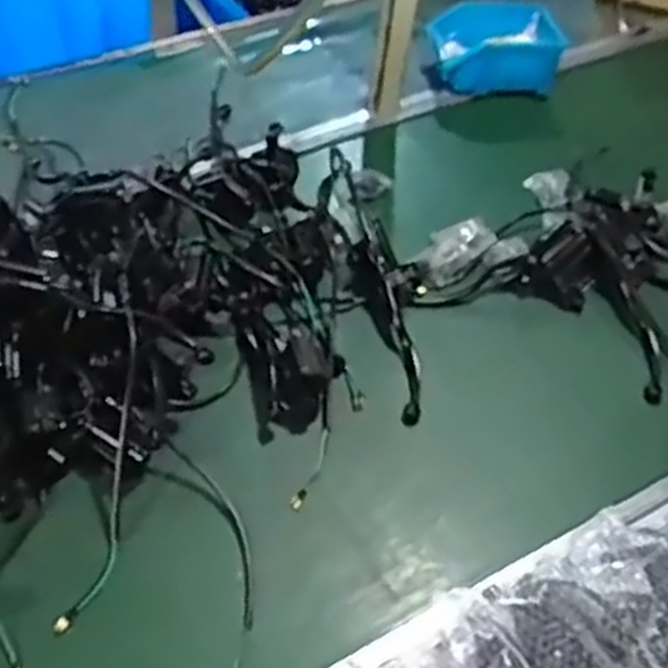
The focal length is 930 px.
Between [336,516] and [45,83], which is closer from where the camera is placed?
[336,516]

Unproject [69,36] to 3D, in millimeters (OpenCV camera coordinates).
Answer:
(-431, -484, 1475)

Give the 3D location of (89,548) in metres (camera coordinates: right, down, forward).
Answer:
(-0.221, 0.193, 0.840)

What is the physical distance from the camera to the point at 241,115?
1274 mm

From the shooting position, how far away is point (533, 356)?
1.092m

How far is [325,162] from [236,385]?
13.58 inches

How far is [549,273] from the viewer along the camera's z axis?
1.071 metres

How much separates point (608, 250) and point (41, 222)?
2.126 ft

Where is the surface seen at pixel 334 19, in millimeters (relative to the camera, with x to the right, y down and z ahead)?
(0, -497, 1445)

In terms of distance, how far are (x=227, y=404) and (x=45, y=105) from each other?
55.3cm

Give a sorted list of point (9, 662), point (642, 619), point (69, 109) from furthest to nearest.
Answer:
point (69, 109)
point (9, 662)
point (642, 619)

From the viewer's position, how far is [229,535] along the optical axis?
2.831 feet

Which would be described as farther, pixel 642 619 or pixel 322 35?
pixel 322 35

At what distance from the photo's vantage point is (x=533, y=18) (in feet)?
4.660

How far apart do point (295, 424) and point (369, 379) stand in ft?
0.334

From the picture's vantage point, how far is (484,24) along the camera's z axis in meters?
1.379

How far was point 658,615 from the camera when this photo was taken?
71.5 cm

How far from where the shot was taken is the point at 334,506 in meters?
0.901

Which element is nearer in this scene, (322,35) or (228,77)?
(228,77)

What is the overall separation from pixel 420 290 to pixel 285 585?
0.398m

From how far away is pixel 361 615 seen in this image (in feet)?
2.686

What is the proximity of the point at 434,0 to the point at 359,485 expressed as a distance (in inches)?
46.19

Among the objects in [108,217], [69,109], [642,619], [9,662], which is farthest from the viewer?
[69,109]
